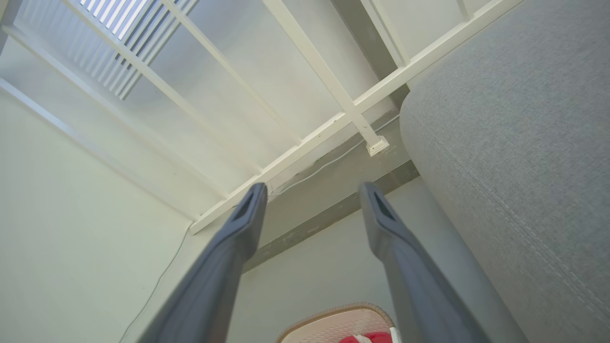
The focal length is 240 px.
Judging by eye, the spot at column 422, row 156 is 36.1 centimetres from the camera.
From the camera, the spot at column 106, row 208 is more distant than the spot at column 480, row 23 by 25.1 centimetres.
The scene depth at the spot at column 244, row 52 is 84.5 centimetres.
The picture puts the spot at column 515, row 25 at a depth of 30.4 centimetres.
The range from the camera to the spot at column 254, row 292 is 85.4 centimetres.
